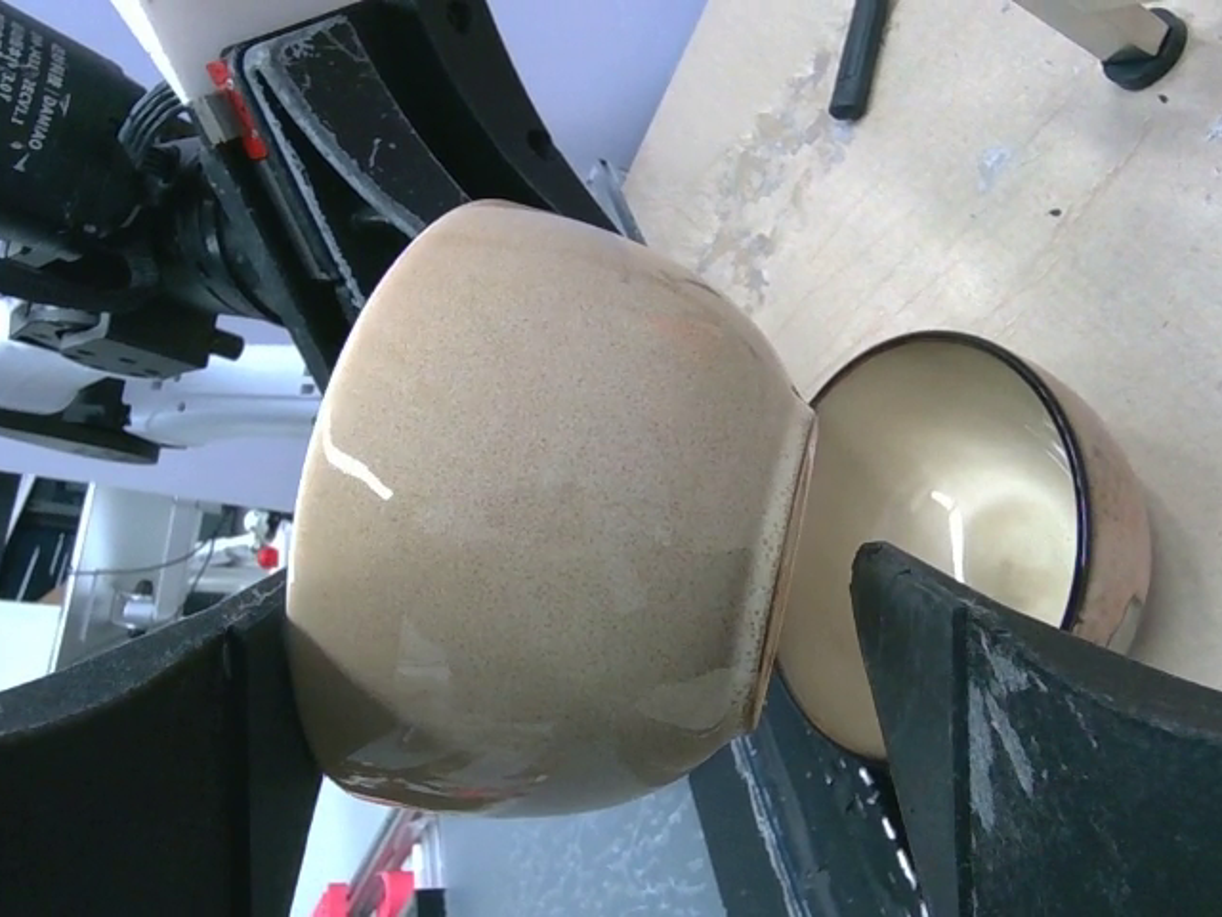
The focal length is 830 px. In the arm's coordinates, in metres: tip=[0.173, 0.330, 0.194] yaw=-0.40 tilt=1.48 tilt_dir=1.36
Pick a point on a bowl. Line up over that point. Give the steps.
Bowl: pixel (969, 472)
Where the gripper would land: (1214, 660)
Error right in the picture ~ -0.055 m
Error up in the picture ~ 0.079 m
Picture right, in the arm's axes = (cos(yaw), sin(yaw)) = (cos(-0.40), sin(-0.40)) = (0.921, -0.389)
Picture up, in the arm's axes = (-sin(yaw), cos(yaw)) = (0.389, 0.921)
Move = error right * picture right + error up * picture up = -0.055 * (0.921, -0.389) + 0.079 * (0.389, 0.921) = (-0.020, 0.094) m
Target = tip + move = (0.173, 0.330) + (-0.020, 0.094) = (0.153, 0.424) m
Distance to move = sqrt((-0.020)**2 + 0.094**2) = 0.096 m
Already lined up (within 0.02 m)? 0.096 >= 0.02, so no
